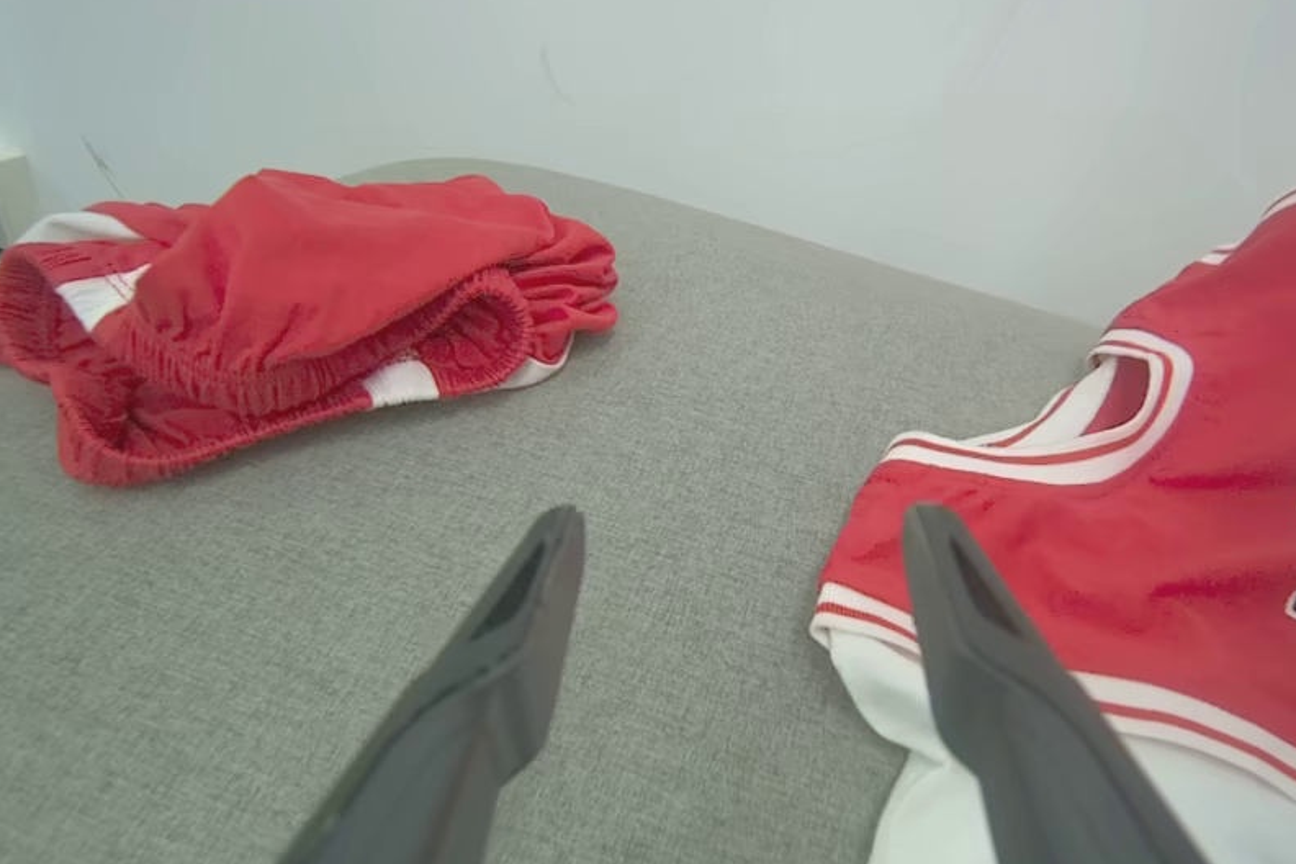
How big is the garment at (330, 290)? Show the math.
Actual size ≈ 18.8 cm
Endpoints: (16, 369), (586, 226)
Size in the image = √((586 − 16)² + (369 − 226)²) = 588 px
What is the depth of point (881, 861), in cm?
17.5
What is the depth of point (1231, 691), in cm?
20.1
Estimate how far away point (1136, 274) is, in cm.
59.7
